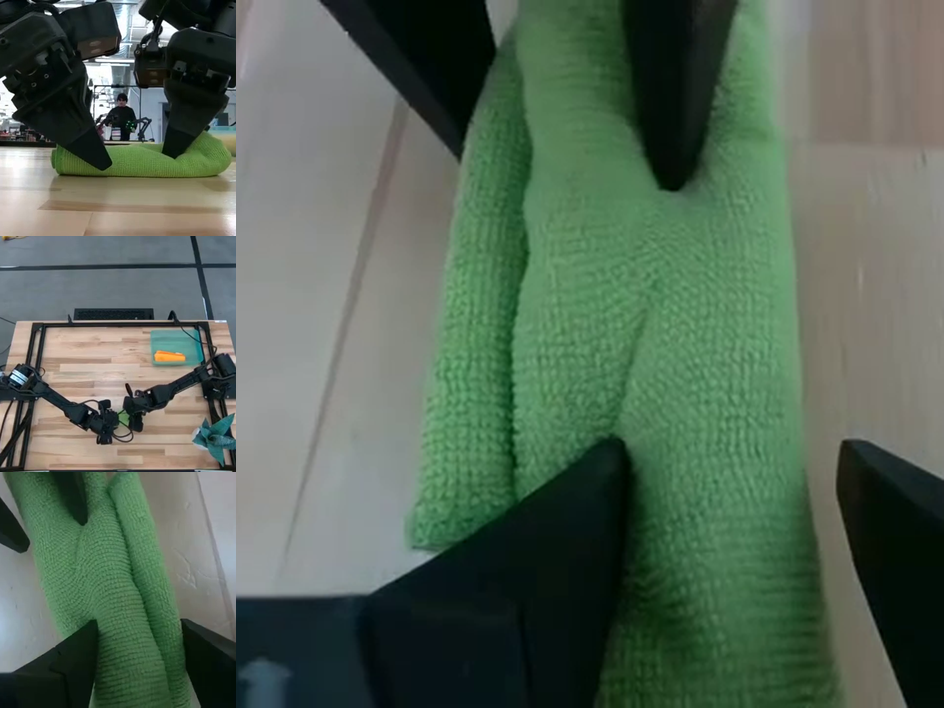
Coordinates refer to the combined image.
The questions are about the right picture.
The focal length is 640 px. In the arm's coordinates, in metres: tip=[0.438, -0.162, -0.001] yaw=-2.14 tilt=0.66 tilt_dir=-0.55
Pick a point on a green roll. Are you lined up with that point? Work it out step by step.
Green roll: at (653, 375)
Spot straight below the gripper: (727, 471)
Error right in the image ≈ -0.012 m
Error up in the image ≈ 0.014 m
Image right, in the arm's axes = (cos(yaw), sin(yaw)) = (cos(-2.14), sin(-2.14)) = (-0.539, -0.842)
Image up, in the arm's axes = (-sin(yaw), cos(yaw)) = (0.842, -0.539)
Move = error right × image right + error up × image up = -0.012 × (-0.539, -0.842) + 0.014 × (0.842, -0.539) = (0.018, 0.003) m
Goal = tip + move = (0.438, -0.162) + (0.018, 0.003) = (0.456, -0.159) m
Distance to move = √(0.018² + 0.003²) = 0.018 m
Lined up (within 0.02 m)? 0.018 < 0.02, so yes
